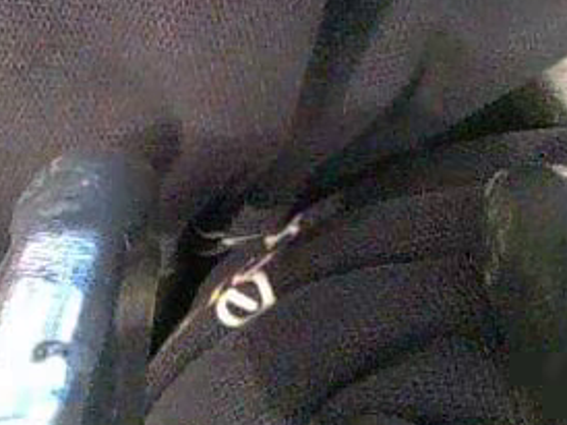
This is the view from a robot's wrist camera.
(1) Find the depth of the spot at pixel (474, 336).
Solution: 10.2 cm.
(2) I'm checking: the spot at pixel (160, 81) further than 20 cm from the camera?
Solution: No.
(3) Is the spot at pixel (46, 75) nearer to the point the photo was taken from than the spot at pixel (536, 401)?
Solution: No.
